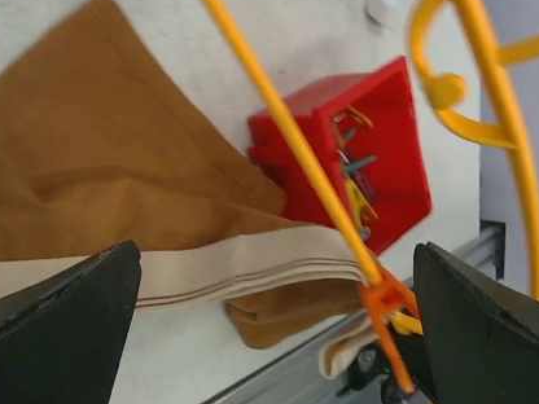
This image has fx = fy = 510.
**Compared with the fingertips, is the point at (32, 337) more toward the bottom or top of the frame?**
The point at (32, 337) is closer to the bottom edge than the fingertips.

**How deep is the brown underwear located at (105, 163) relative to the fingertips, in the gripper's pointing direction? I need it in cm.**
Around 12 cm forward.

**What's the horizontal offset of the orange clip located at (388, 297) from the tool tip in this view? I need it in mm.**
From here, 49 mm right.

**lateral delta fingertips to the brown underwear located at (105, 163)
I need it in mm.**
107 mm left.

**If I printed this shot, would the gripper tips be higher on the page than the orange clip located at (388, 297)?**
Yes.

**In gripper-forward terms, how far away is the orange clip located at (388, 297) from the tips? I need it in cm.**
That'd be 4 cm.

